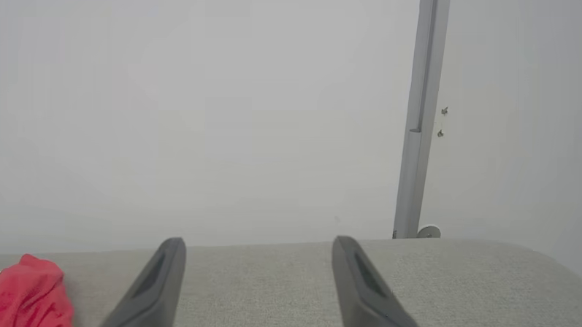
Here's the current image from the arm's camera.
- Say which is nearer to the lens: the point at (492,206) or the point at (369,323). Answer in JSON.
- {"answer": "point at (369,323)"}
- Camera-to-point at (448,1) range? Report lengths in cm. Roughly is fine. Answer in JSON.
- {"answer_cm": 57}
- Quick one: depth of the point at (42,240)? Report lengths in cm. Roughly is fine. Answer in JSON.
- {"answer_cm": 57}
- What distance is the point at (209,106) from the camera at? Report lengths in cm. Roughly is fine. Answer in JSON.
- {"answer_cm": 55}
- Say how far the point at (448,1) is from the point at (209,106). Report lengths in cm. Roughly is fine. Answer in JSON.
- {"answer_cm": 39}
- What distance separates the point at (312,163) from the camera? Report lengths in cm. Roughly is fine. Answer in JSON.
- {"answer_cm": 60}
